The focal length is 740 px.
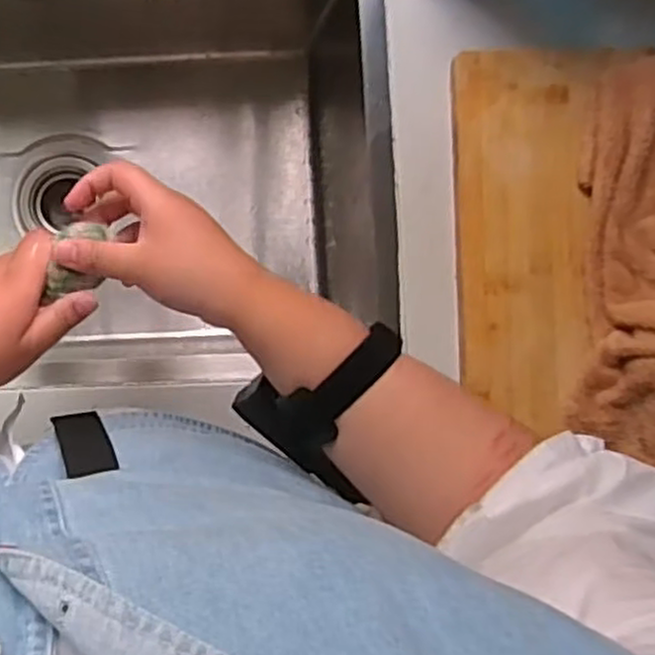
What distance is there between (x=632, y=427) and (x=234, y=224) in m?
0.453

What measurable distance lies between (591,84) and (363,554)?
57.4 cm

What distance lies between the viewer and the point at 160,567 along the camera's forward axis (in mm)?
252

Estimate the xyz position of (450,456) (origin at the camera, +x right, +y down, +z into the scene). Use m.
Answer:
(0.060, 0.069, 0.430)

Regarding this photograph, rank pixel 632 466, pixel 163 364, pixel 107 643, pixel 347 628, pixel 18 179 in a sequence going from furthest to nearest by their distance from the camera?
pixel 18 179, pixel 163 364, pixel 632 466, pixel 347 628, pixel 107 643

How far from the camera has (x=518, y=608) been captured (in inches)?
10.12

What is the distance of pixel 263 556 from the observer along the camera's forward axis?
0.255 meters

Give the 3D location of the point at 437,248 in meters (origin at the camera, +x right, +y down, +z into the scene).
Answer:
(0.089, -0.073, 0.705)

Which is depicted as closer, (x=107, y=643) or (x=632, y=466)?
(x=107, y=643)

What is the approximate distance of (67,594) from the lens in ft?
0.726

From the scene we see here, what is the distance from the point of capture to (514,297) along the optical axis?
2.308ft

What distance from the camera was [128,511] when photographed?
1.000ft

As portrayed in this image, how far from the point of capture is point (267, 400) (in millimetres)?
484

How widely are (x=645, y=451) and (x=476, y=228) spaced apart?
9.05 inches

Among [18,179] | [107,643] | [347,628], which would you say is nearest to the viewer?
[107,643]

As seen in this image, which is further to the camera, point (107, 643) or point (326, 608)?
point (326, 608)

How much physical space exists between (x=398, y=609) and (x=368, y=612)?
1.0 centimetres

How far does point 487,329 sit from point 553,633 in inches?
18.31

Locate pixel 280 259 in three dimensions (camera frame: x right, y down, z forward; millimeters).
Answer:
(-65, -81, 879)

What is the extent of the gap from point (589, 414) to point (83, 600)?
1.827 ft

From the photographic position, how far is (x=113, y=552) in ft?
0.843

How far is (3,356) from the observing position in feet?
1.378

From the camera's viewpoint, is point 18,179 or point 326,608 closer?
point 326,608
